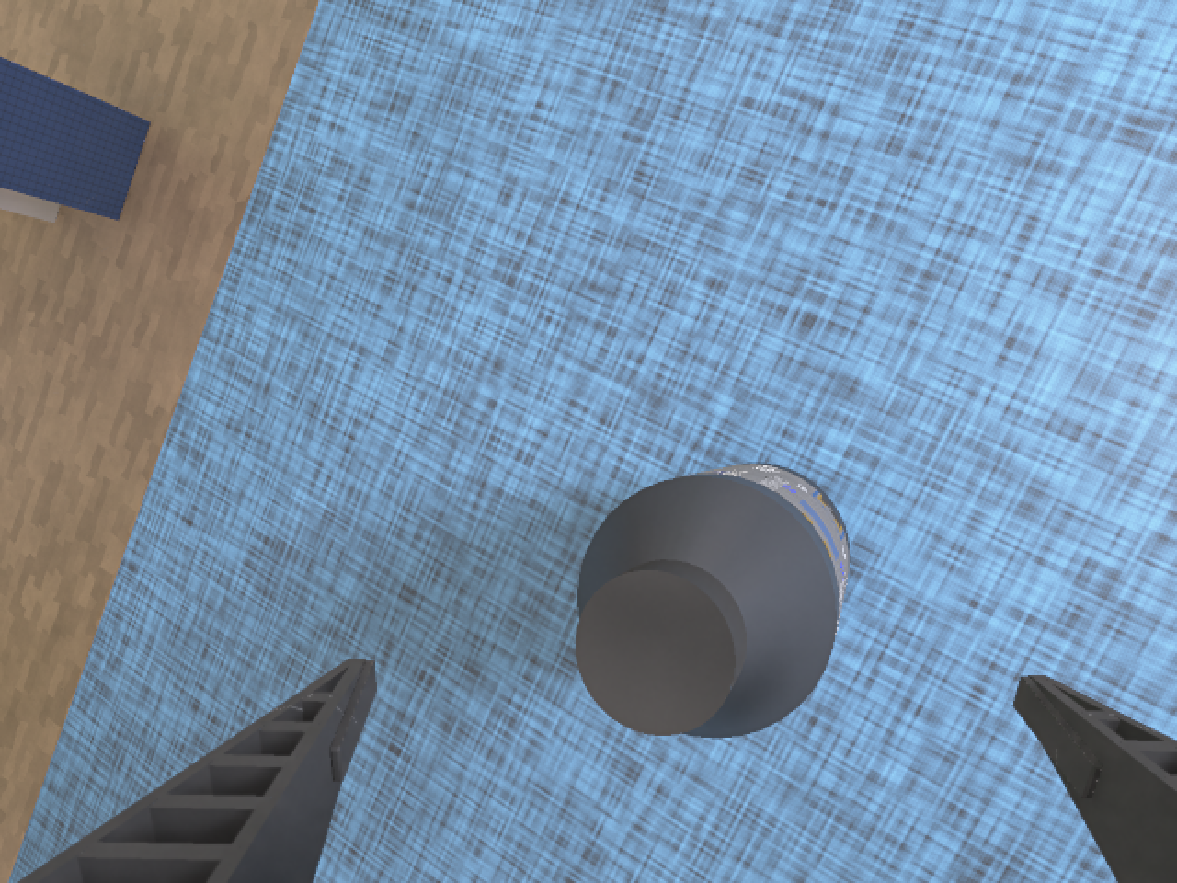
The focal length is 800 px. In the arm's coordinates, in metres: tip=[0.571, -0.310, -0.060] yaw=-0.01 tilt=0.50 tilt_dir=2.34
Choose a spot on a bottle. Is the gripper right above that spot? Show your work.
Bottle: pixel (712, 602)
Going straight down, the gripper lands at: (723, 646)
Offset right in the image: about -0.002 m
Offset up in the image: about 0.008 m
Image right, in the arm's axes = (cos(yaw), sin(yaw)) = (cos(-0.01), sin(-0.01)) = (1.000, -0.010)
Image up, in the arm's axes = (-sin(yaw), cos(yaw)) = (0.010, 1.000)
Move = offset right * image right + offset up * image up = -0.002 * (1.000, -0.010) + 0.008 * (0.010, 1.000) = (-0.002, 0.008) m
New position = tip + move = (0.571, -0.310) + (-0.002, 0.008) = (0.569, -0.302) m
Distance to move = sqrt((-0.002)^2 + 0.008^2) = 0.008 m
Lined up (within 0.02 m)? 0.008 < 0.02, so yes
